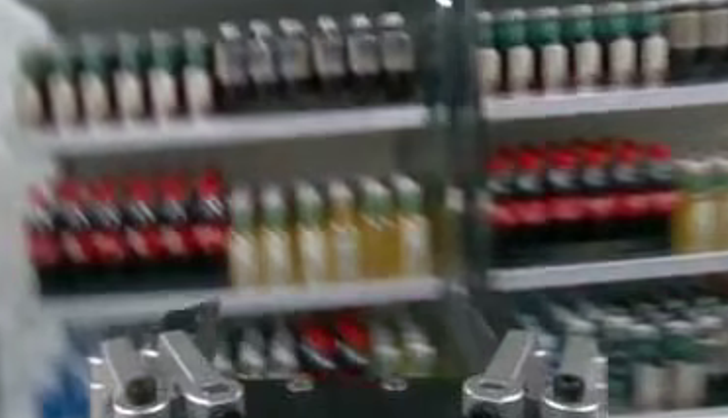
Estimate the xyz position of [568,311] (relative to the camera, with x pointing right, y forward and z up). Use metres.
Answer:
(0.462, 1.558, -0.230)

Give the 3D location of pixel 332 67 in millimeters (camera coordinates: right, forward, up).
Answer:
(-68, 1361, 300)

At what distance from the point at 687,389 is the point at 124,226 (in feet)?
4.085

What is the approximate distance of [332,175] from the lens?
1676 mm

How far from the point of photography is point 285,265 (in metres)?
1.371

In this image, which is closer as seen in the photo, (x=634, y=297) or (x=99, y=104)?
(x=99, y=104)

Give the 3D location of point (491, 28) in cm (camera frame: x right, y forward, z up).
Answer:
(27.1, 139.9, 38.8)

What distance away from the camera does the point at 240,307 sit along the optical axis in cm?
132.9

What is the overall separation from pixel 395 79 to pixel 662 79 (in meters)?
0.581

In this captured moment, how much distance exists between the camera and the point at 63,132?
1.280 meters

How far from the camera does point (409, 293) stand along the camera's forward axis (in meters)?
1.373

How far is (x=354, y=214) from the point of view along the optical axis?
4.620ft

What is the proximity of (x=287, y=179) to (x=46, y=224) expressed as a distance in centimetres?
60.1

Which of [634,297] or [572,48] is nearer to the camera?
[572,48]

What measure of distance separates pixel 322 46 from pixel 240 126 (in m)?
0.246

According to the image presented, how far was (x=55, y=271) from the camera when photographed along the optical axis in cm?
133.0

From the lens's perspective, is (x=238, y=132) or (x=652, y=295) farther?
(x=652, y=295)

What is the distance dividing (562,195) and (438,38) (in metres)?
0.451

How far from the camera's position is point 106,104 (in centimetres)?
131.3

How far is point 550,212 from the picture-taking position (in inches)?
56.38

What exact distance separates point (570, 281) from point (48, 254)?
109.4cm
